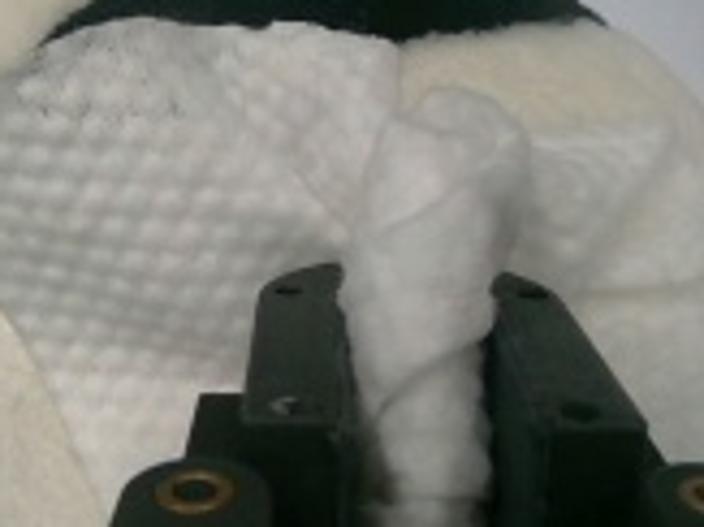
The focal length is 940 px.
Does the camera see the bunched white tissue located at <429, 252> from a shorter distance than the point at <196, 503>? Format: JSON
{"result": false}
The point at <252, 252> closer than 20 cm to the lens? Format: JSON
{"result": true}
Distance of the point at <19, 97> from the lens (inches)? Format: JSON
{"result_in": 4.6}
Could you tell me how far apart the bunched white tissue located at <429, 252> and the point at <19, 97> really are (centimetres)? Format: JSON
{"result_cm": 5.8}
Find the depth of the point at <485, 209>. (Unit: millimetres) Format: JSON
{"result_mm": 98}
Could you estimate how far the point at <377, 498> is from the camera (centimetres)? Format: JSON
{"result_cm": 8.7}
